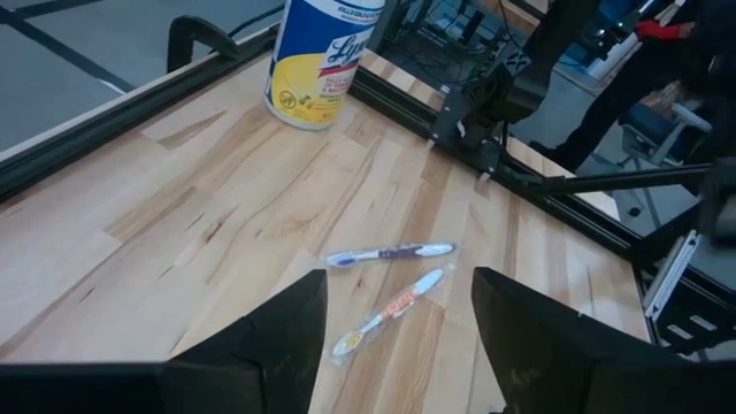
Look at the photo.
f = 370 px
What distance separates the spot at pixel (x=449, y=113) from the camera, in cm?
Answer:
66.4 centimetres
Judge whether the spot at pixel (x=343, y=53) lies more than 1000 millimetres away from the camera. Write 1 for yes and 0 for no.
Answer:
0
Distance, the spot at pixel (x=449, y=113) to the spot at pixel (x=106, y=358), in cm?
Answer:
58.9 centimetres
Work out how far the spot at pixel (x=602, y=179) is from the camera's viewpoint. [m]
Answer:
0.581 metres
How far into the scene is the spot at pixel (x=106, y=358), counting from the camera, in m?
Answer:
0.270 metres
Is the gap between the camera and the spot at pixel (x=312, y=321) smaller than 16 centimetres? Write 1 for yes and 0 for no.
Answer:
1
